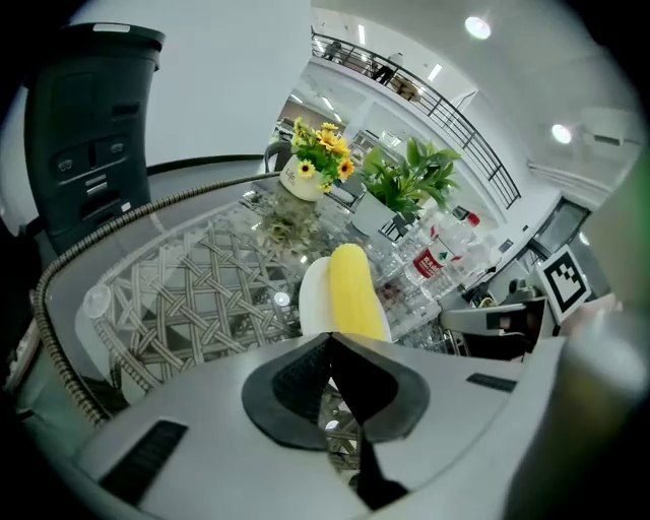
- pixel x=393, y=150 to pixel x=464, y=271 straight line (cm): 467
- pixel x=207, y=205 to pixel x=195, y=316 dist (cm): 17
- direct distance pixel x=275, y=153–pixel x=225, y=176 (cm): 110
- closer: pixel x=275, y=153 or pixel x=464, y=271: pixel x=464, y=271
- which nearer pixel x=393, y=150 vs pixel x=195, y=316: pixel x=195, y=316
